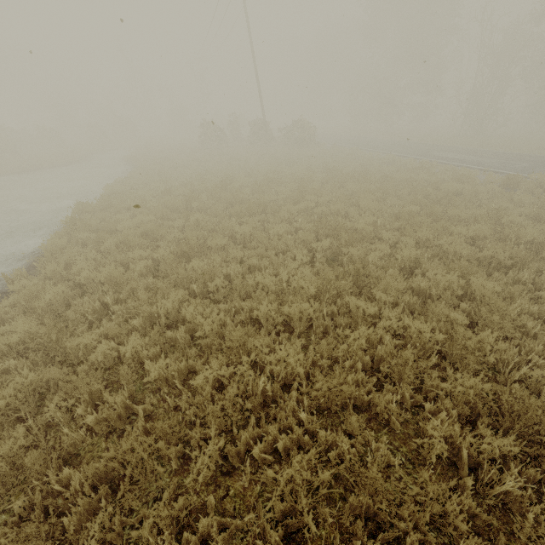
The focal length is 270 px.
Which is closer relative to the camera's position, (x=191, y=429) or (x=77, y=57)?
(x=191, y=429)

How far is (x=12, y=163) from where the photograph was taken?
70.1 feet

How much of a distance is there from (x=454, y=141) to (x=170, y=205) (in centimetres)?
2824

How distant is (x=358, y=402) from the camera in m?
3.69

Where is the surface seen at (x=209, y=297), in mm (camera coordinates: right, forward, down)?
(-1395, 5992, 552)

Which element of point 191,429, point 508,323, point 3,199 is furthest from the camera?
point 3,199

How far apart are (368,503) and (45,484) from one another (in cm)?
320

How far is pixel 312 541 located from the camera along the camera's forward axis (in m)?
2.56

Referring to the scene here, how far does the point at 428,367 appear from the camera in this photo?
4.04 m

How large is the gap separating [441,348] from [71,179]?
23689 millimetres

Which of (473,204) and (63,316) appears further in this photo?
(473,204)

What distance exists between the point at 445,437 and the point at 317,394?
4.90 ft

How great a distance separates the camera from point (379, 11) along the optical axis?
103 feet

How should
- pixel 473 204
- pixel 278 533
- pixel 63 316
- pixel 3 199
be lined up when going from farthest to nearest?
pixel 3 199
pixel 473 204
pixel 63 316
pixel 278 533

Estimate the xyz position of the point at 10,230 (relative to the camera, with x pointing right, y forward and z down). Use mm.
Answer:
(-10105, 10516, -1627)

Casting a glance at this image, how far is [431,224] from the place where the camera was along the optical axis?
314 inches

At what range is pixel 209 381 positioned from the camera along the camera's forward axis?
3.65 metres

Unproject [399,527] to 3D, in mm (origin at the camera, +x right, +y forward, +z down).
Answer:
(1060, 2270, 2124)

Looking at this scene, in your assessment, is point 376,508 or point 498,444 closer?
point 376,508
